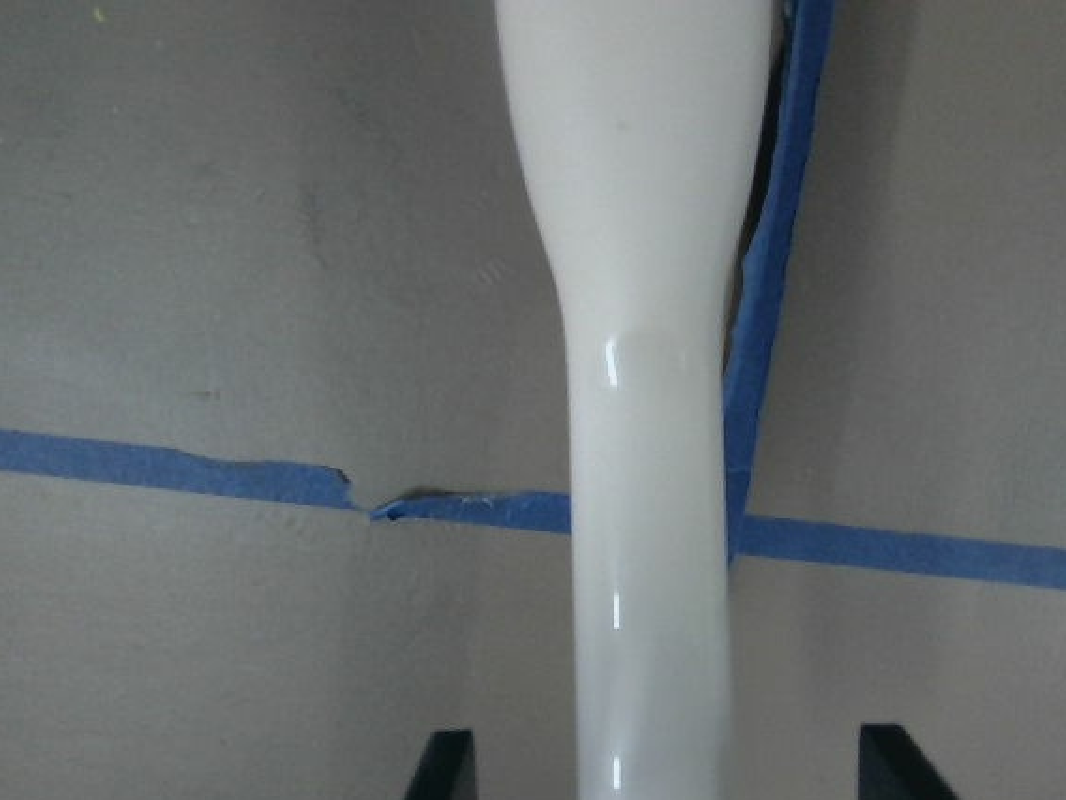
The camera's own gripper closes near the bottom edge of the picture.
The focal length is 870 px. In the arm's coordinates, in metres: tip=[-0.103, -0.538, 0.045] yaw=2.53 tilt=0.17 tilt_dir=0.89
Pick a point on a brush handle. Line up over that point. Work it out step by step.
Brush handle: pixel (639, 94)
Spot straight below the gripper: (663, 767)
Gap right in the image ≈ -0.004 m
Gap up in the image ≈ 0.113 m
Image right, in the arm's axes = (cos(yaw), sin(yaw)) = (cos(2.53), sin(2.53)) = (-0.819, 0.574)
Image up, in the arm's axes = (-sin(yaw), cos(yaw)) = (-0.574, -0.819)
Move = gap right × image right + gap up × image up = -0.004 × (-0.819, 0.574) + 0.113 × (-0.574, -0.819) = (-0.062, -0.095) m
Target = tip + move = (-0.103, -0.538) + (-0.062, -0.095) = (-0.165, -0.633) m
Length of the move = √((-0.062)² + (-0.095)²) = 0.113 m
Lined up to begin with (within 0.02 m)? 0.113 ≥ 0.02, so no
